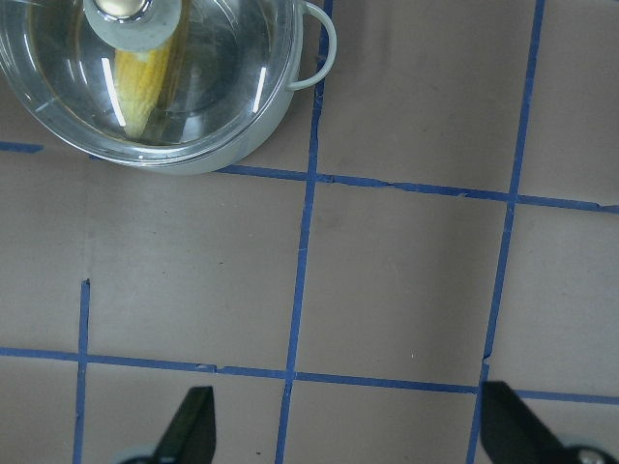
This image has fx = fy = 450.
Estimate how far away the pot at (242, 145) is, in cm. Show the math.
Actual size: about 24.3 cm
Opposite edges: (12, 87), (308, 87)
Size in pixels = 308 - 12 = 296 px
Distance from the camera = focal length * actual size / size in pixels = 450 * 24.3 / 296 = 36.9 cm
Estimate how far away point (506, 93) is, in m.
0.510
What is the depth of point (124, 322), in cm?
52.4
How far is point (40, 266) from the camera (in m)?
0.513
